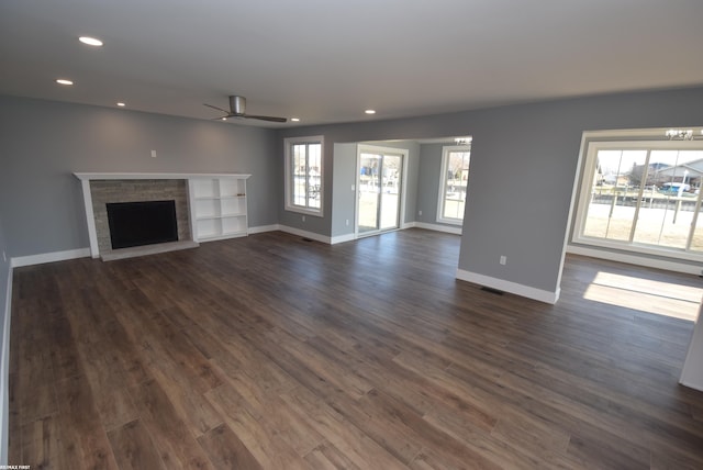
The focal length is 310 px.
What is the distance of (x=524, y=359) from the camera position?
285 centimetres

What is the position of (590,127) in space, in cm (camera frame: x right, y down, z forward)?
(262, -117, 343)

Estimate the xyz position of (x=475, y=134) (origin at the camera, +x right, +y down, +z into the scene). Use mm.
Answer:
(1709, -1390, 4332)

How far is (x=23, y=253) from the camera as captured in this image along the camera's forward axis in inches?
187

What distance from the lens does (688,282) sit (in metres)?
4.99

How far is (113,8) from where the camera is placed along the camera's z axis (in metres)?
1.75

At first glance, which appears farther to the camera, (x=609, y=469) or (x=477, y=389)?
(x=477, y=389)

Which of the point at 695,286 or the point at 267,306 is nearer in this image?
the point at 267,306

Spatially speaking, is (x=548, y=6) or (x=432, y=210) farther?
(x=432, y=210)

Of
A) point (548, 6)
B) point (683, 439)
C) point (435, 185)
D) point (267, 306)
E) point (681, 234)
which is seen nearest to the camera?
point (548, 6)

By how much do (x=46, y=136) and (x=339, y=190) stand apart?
4.77 metres

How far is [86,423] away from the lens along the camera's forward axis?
2006 mm

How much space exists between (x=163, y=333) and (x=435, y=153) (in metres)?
7.35

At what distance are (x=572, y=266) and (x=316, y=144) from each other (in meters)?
5.48

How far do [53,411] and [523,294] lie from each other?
4821 millimetres

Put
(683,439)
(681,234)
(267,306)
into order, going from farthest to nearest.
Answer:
(681,234)
(267,306)
(683,439)

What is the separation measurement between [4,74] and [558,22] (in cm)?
495

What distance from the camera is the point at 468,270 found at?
15.5ft

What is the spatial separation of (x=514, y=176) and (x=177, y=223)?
6.01 metres

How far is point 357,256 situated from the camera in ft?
19.3

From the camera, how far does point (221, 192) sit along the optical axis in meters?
6.70

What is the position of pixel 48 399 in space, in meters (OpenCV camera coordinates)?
(-2.12, 1.15, 2.19)

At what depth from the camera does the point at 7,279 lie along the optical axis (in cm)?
363
